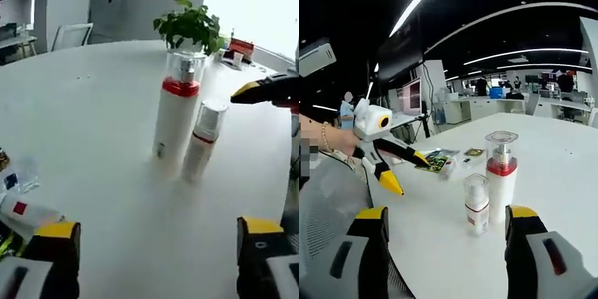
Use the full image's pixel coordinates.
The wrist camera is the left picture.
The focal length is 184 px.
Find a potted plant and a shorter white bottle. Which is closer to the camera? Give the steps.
Potted plant: at (191, 24), depth ≈ 78.0 cm
Shorter white bottle: at (203, 137), depth ≈ 20.4 cm
Depths: 20.4 < 78.0
Closer: shorter white bottle
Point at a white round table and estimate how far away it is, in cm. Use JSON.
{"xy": [91, 104], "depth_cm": 40.6}
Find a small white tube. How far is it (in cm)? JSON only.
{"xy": [22, 209], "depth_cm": 15.2}
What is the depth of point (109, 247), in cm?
16.9
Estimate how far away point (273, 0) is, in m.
1.405
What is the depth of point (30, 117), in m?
0.334
